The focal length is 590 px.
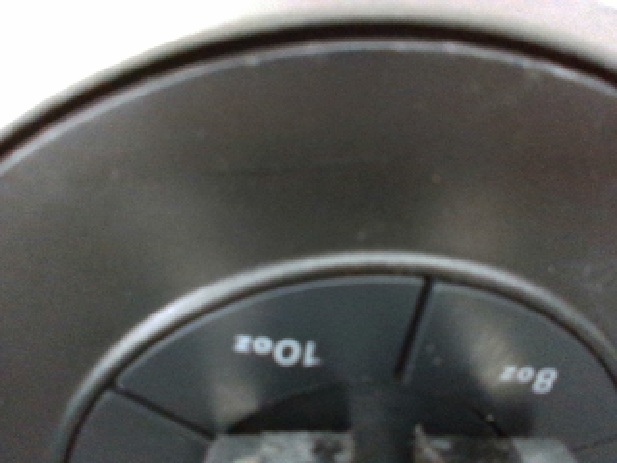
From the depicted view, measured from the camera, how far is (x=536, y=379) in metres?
0.062

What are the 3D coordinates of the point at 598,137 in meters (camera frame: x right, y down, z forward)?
(0.024, -0.008, 0.051)

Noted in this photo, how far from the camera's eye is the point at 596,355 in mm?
61

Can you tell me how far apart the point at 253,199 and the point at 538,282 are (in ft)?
0.094

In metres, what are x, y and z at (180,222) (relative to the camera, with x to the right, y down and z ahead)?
(-0.012, -0.001, 0.051)

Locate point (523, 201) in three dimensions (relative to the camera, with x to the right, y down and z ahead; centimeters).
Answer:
(1.8, -0.3, 5.3)

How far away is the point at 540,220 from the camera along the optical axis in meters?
0.054

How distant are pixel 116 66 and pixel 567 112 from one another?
37mm

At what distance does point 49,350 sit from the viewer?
5.6 cm

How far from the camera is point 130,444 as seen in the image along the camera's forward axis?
0.203 feet

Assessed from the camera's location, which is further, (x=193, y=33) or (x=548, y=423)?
(x=548, y=423)

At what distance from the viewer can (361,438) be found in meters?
0.065

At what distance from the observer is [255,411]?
62mm

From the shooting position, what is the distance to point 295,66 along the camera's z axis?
4.6 cm

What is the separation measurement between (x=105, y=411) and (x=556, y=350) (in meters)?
0.046

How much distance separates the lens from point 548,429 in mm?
65

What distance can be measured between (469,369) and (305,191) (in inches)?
1.02

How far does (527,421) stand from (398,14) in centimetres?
4.5
